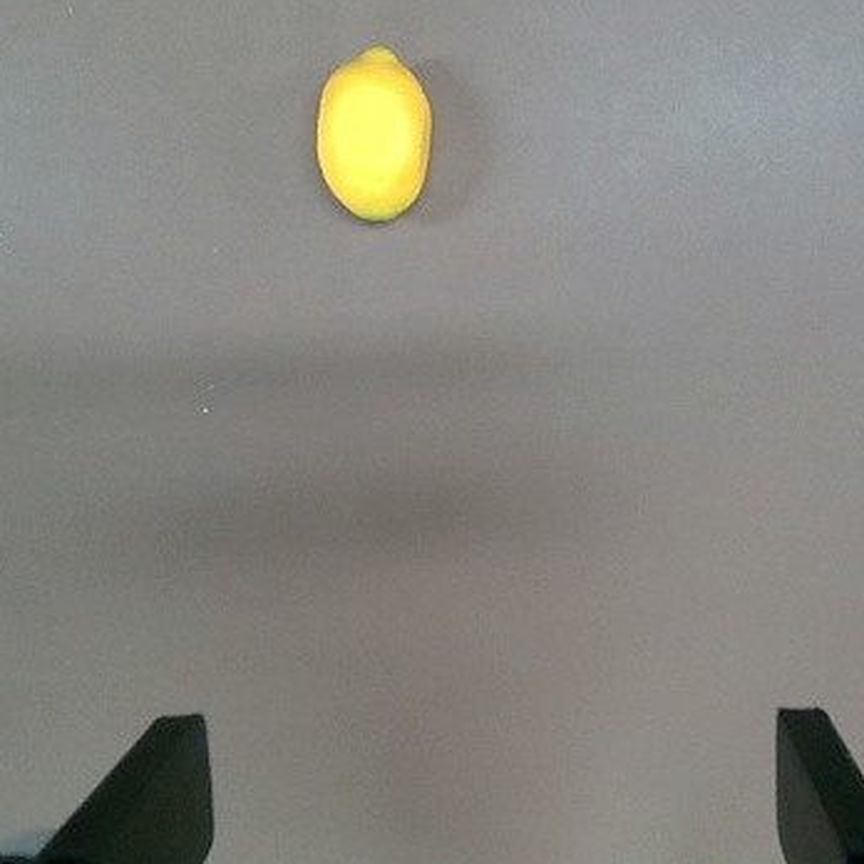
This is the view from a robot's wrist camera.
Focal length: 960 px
Starting from the current fingertip position, how should the arm move in the gripper frame to reach the lemon near (371, 103)? Round it. Answer in a sentence. -> Go 8 cm left, 16 cm up and 35 cm forward.
